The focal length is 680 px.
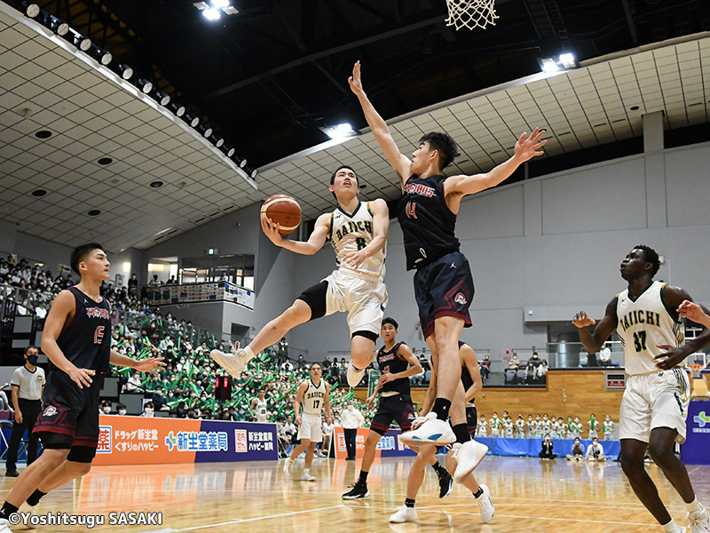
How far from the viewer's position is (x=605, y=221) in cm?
3359

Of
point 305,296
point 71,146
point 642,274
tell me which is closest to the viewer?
point 642,274

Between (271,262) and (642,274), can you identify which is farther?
(271,262)

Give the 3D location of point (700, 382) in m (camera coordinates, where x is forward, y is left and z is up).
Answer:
(22.97, -11.76, -3.94)

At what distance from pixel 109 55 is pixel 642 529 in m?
19.7

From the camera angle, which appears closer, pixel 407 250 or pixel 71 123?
pixel 407 250

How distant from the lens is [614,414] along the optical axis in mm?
28469

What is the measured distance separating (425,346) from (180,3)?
69.7 ft

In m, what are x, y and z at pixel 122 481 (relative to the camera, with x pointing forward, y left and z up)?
(9.35, 3.22, -2.97)

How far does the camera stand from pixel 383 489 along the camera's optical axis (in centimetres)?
924

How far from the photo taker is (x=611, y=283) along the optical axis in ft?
108

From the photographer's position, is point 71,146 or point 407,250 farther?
point 71,146

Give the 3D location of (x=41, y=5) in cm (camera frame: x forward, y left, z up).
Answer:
(2169, 1008, 837)

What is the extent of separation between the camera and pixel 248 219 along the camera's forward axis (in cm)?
3509

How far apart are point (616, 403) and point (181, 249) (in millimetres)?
22876

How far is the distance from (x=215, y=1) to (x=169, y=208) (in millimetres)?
13167

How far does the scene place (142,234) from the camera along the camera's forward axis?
3400cm

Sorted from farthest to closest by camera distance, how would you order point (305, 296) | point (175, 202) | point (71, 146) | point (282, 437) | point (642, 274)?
point (175, 202) > point (71, 146) > point (282, 437) > point (305, 296) > point (642, 274)

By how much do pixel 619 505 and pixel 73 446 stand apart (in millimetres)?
5838

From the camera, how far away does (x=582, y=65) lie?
2627 centimetres

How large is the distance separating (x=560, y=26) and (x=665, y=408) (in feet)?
70.8

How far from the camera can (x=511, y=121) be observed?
2995cm

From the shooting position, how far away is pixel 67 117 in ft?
73.7
